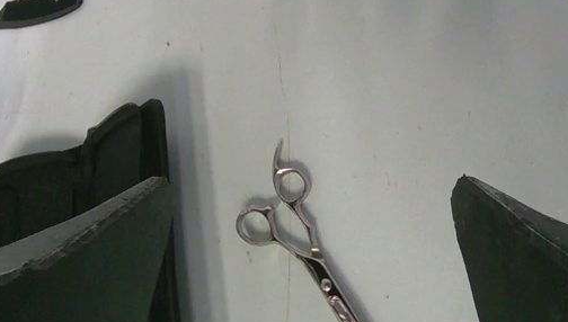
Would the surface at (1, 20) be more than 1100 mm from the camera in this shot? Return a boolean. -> False
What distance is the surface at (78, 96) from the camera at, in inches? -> Approximately 17.2 in
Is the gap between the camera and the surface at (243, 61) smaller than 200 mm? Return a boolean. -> False
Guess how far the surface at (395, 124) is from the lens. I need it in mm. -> Approximately 303 mm
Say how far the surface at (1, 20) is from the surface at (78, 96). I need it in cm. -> Approximately 16.6 cm
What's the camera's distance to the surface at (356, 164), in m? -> Approximately 0.308 m
